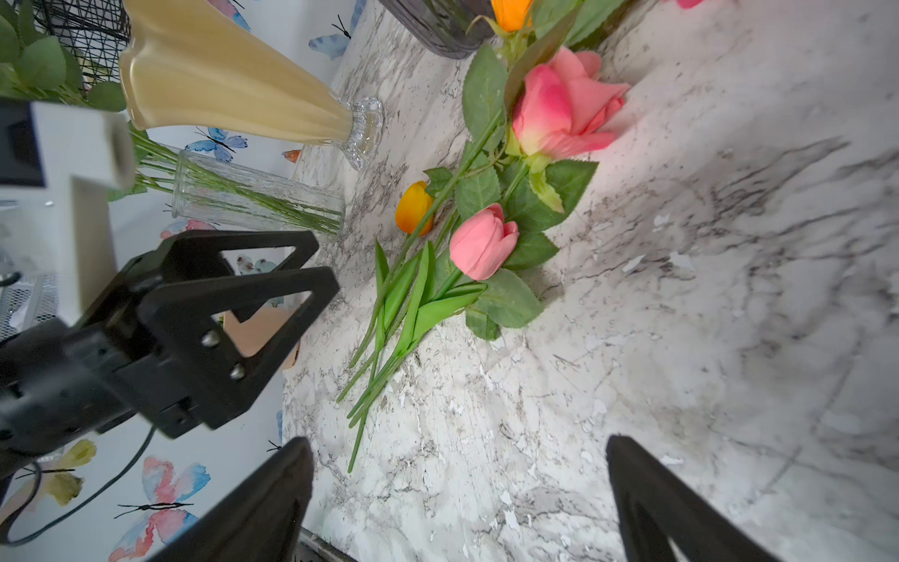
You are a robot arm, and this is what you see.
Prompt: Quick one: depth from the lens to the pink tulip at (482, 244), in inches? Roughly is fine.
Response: It's roughly 8 inches from the lens.

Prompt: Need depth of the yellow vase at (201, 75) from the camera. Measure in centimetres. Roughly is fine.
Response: About 28 centimetres from the camera.

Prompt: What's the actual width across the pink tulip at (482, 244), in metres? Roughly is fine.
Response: My estimate is 0.04 metres.

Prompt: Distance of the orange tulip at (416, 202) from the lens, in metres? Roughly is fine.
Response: Roughly 0.27 metres from the viewpoint.

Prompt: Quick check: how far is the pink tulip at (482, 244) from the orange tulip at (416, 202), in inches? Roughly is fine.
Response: About 4 inches apart.

